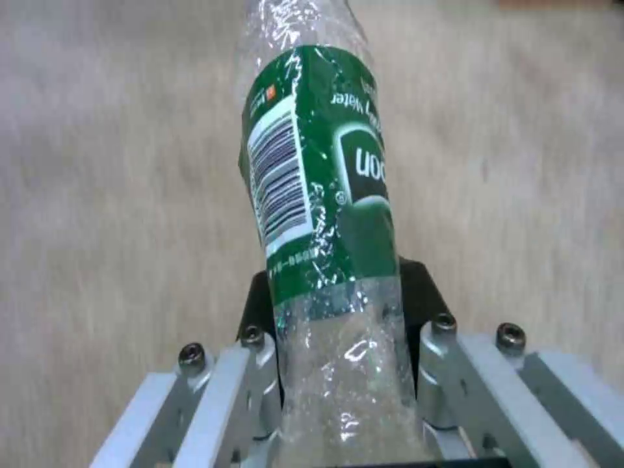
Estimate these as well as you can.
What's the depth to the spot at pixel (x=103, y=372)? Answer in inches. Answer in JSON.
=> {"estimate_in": 7.8}
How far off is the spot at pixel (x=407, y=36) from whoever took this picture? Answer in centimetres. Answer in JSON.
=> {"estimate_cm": 46.0}
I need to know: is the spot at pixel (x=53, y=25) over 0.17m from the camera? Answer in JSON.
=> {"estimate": true}
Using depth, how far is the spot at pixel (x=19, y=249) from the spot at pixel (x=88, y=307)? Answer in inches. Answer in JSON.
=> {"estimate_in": 2.5}
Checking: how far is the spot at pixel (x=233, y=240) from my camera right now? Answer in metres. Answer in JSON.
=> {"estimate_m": 0.256}
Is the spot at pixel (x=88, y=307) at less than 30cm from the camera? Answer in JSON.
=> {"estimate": true}
